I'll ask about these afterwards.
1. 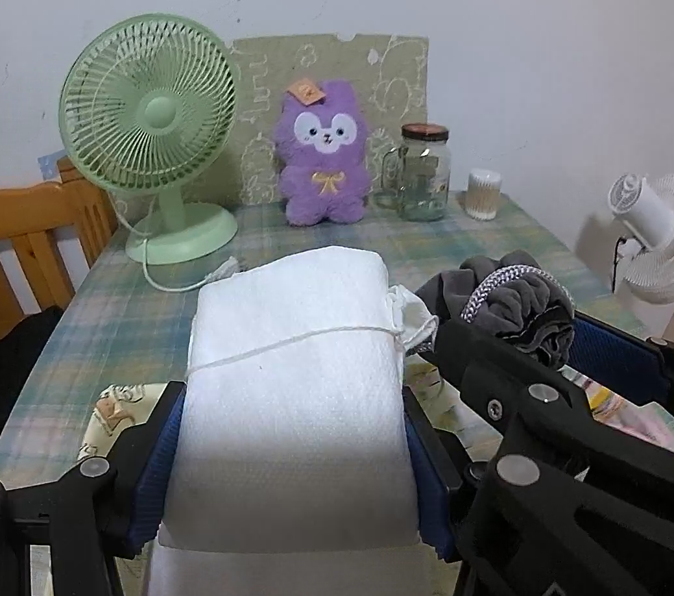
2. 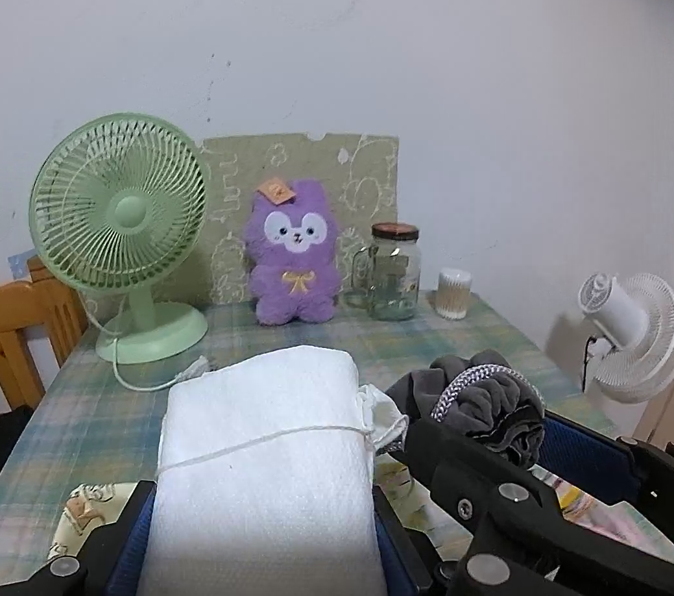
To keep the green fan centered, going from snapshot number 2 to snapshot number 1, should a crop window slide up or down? up
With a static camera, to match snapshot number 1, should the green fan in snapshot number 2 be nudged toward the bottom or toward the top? toward the top
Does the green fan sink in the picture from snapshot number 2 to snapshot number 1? no
